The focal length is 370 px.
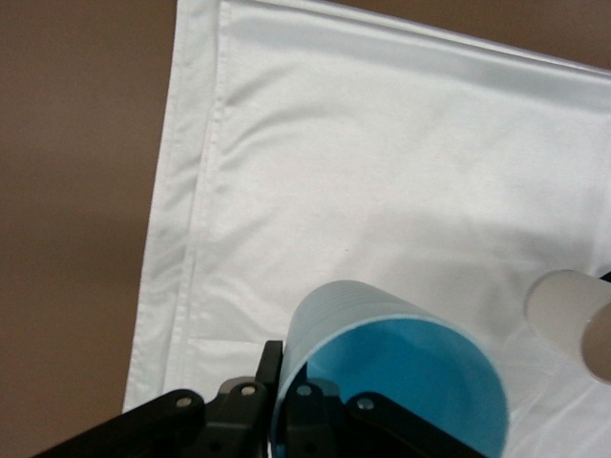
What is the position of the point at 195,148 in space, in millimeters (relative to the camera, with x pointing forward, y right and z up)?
(383, -118, 88)

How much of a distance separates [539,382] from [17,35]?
0.686 metres

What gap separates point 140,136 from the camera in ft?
1.246

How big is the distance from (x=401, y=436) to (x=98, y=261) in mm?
392

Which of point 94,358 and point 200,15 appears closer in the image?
point 200,15

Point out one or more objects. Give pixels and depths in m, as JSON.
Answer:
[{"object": "mug", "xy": [570, 310], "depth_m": 0.353}, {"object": "cup", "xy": [391, 372], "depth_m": 0.183}]

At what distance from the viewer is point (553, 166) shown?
1.344ft

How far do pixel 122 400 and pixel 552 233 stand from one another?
0.530 meters

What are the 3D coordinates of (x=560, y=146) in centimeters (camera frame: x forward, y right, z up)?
(40.7, 28.0, 9.6)

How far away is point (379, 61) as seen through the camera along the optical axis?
380 millimetres

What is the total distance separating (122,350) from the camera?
1.355ft

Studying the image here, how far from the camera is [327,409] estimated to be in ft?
0.370

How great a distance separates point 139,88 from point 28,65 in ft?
0.354

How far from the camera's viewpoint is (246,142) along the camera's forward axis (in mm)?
384

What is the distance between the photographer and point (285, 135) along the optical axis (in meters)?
0.386

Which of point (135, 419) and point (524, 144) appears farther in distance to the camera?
point (524, 144)

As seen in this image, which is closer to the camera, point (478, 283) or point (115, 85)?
point (115, 85)

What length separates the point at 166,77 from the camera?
37.2 centimetres
